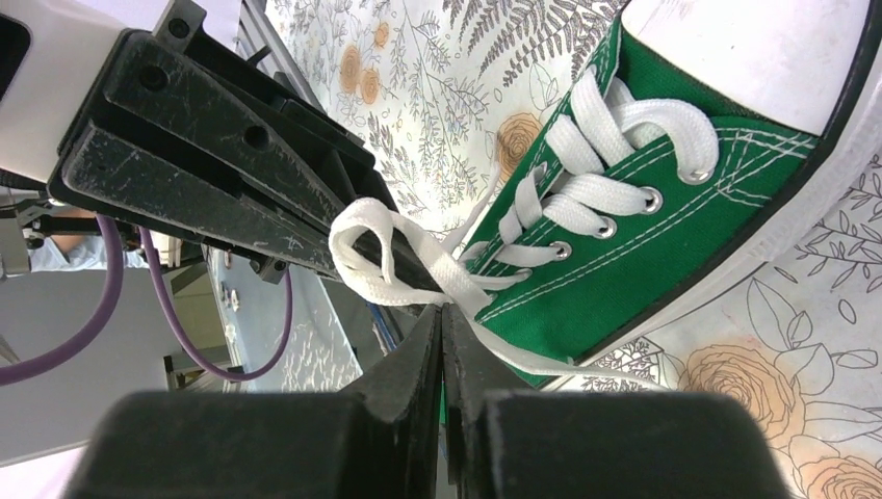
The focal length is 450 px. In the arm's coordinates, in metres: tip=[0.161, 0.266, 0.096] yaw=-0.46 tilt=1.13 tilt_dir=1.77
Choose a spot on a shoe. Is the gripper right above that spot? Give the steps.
Shoe: pixel (708, 140)
Spot straight below the gripper: (536, 294)
Gap right in the picture ~ 0.061 m
Gap up in the picture ~ 0.052 m
Picture right, in the arm's axes = (cos(yaw), sin(yaw)) = (cos(-0.46), sin(-0.46)) = (0.896, -0.444)
Picture up, in the arm's axes = (-sin(yaw), cos(yaw)) = (0.444, 0.896)
Move = gap right * picture right + gap up * picture up = 0.061 * (0.896, -0.444) + 0.052 * (0.444, 0.896) = (0.078, 0.020) m
Goal = tip + move = (0.161, 0.266) + (0.078, 0.020) = (0.239, 0.286) m
Distance to move = sqrt(0.078**2 + 0.020**2) = 0.081 m
Lined up (within 0.02 m)? 0.081 >= 0.02, so no
